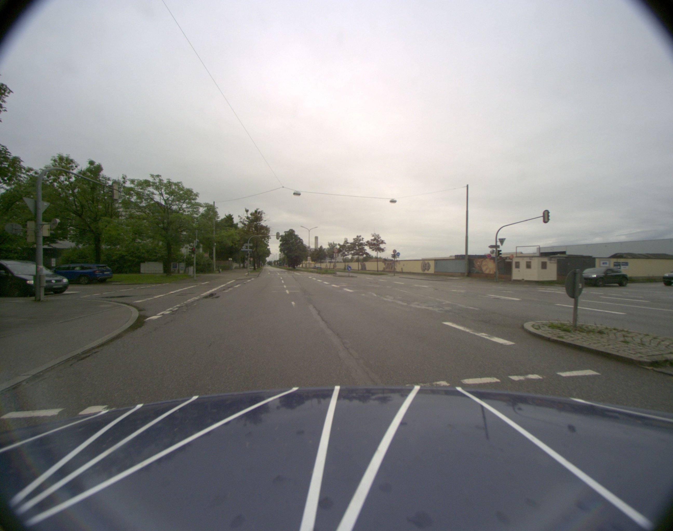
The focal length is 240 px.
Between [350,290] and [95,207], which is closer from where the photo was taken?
[350,290]

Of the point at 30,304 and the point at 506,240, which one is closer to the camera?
the point at 30,304

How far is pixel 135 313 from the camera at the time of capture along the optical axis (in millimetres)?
8298

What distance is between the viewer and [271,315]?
7666mm

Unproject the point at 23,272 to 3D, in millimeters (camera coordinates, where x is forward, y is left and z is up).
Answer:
(12581, 16719, -219)

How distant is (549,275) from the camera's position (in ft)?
73.9

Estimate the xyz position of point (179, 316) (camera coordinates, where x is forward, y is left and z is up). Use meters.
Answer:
(7.87, 5.29, -1.60)

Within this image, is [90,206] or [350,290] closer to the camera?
[350,290]

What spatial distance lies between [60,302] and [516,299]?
2010cm

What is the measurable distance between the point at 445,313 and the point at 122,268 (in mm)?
40438

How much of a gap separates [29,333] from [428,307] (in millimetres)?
10907

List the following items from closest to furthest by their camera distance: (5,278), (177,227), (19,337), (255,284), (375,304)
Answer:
(19,337) → (375,304) → (5,278) → (255,284) → (177,227)

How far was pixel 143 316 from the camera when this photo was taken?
25.7 ft

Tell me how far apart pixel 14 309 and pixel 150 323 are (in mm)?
5963

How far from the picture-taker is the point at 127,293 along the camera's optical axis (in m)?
13.8

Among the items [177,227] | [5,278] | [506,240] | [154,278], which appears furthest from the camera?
[177,227]

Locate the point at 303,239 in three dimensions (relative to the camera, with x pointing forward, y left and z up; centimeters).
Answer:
(6516, 957, 796)

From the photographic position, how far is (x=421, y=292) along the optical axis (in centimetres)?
1355

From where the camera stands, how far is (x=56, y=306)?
9.06 m

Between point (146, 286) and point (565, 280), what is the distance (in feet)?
122

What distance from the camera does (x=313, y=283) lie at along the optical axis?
64.0ft

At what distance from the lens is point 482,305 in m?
9.06

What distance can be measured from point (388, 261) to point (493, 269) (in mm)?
23279
